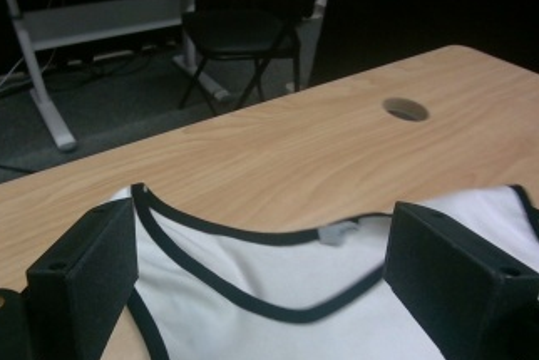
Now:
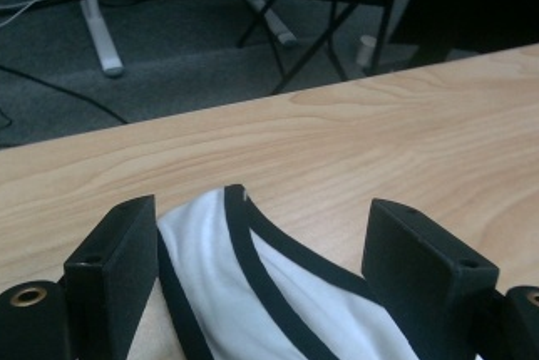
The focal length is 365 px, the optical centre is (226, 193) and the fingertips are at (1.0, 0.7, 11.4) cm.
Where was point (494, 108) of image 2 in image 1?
[328, 116]
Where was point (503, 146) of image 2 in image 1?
[332, 139]
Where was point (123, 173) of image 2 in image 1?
[67, 192]
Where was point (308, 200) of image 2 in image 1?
[194, 189]
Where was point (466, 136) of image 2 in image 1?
[307, 136]
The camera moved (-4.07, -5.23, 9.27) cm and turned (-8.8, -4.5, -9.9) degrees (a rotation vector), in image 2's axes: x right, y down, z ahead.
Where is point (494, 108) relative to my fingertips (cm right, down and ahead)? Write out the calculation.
Same point in image 1: (328, 116)
Lens distortion: small
With the camera's turn undone = (328, 116) rotated by (8.8, 4.5, 9.9) degrees = (382, 75)
Parallax in x = 382 - 494 = -112 px
Pixels from centre = 382 - 226 = 156 px
Depth = (focal length · move right - pixels from centre · move ahead) / parallax = (365 · (-4.07) - 156 · 9.27) / (-112) = (-1485.55 - 1446.12) / (-112) = -2931.67 / (-112) = 26.2 cm
Right of the camera ≈ 19.5 cm
Down from the camera ≈ -6.2 cm
From the fingertips = (right, down, depth) - fingertips = (19.5, -6.2, 26.2) - (1.0, 0.7, 11.4) = (18.5, -6.9, 14.8) cm
Is that point where the fingertips would close? no
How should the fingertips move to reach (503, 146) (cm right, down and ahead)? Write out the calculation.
Same point in image 1: (332, 139)
Lens distortion: small
With the camera's turn undone = (332, 139) rotated by (8.8, 4.5, 9.9) degrees = (381, 101)
Parallax in x = 381 - 503 = -122 px
Pixels from centre = 381 - 226 = 155 px
Depth = (focal length · move right - pixels from centre · move ahead) / parallax = (365 · (-4.07) - 155 · 9.27) / (-122) = (-1485.55 - 1436.85) / (-122) = -2922.4 / (-122) = 24.0 cm
Right of the camera ≈ 18.4 cm
Down from the camera ≈ -3.1 cm
From the fingertips = (right, down, depth) - fingertips = (18.4, -3.1, 24.0) - (1.0, 0.7, 11.4) = (17.4, -3.8, 12.6) cm
Is that point where the fingertips would close? no
